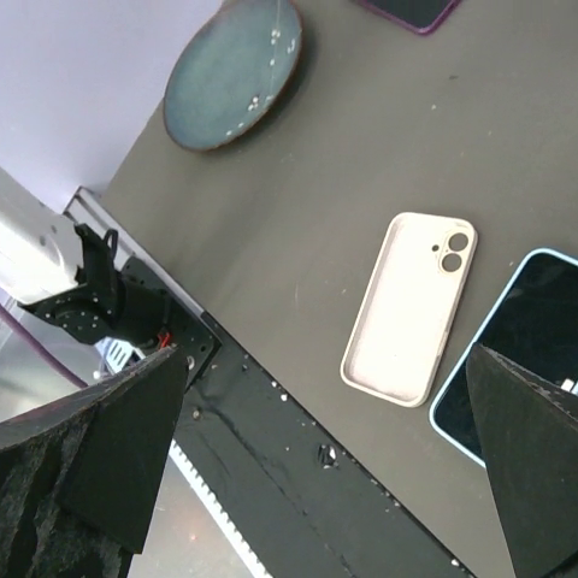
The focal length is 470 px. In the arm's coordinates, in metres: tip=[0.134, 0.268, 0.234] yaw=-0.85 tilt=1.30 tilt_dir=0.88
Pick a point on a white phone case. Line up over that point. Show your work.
White phone case: at (411, 307)
Going straight down, the gripper lands at: (486, 424)
Gap right in the image ~ -0.048 m
Gap up in the image ~ 0.094 m
Image right, in the arm's axes = (cos(yaw), sin(yaw)) = (cos(-0.85), sin(-0.85)) = (0.660, -0.751)
Image up, in the arm's axes = (-sin(yaw), cos(yaw)) = (0.751, 0.660)
Move = gap right * image right + gap up * image up = -0.048 * (0.660, -0.751) + 0.094 * (0.751, 0.660) = (0.039, 0.098) m
Target = tip + move = (0.134, 0.268) + (0.039, 0.098) = (0.173, 0.366) m
Distance to move = sqrt(0.039**2 + 0.098**2) = 0.105 m
Lined up already (within 0.02 m)? 0.105 >= 0.02, so no
